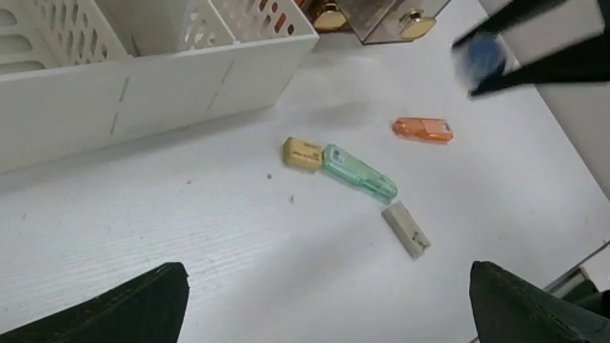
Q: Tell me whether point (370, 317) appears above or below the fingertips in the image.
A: below
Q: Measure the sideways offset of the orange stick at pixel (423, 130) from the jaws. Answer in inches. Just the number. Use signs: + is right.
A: 4
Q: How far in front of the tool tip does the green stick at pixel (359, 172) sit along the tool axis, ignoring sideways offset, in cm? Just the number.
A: 24
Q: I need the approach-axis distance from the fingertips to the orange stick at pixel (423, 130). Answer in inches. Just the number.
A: 13
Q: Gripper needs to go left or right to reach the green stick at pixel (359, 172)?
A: right
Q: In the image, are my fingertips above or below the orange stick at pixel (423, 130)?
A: below
